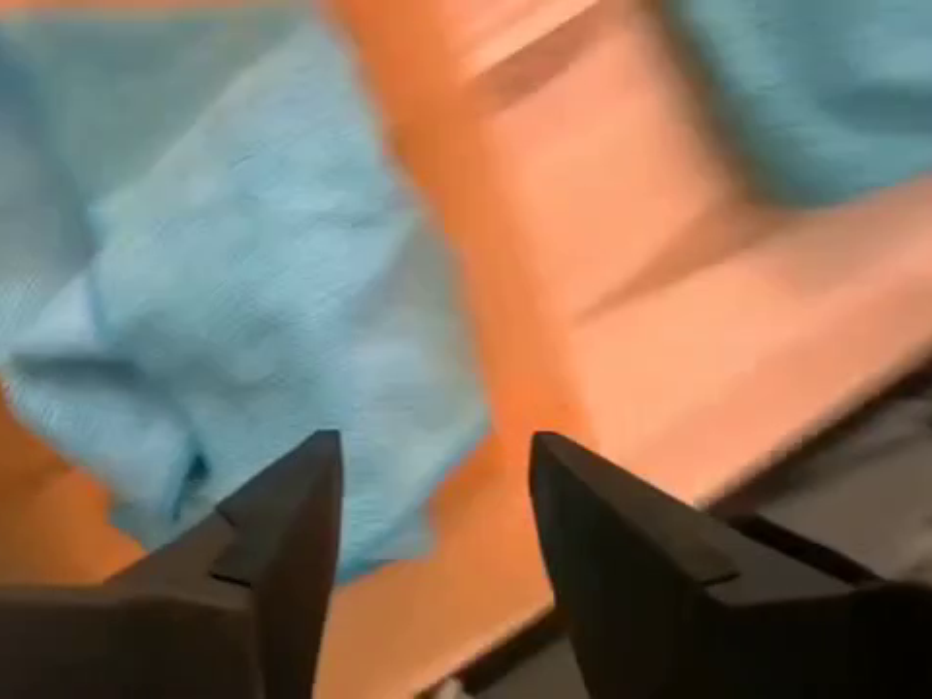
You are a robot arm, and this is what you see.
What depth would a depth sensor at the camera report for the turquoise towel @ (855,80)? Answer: around 23.9 centimetres
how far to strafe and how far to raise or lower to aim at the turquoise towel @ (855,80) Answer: 16.9 centimetres to the right, then 7.3 centimetres up
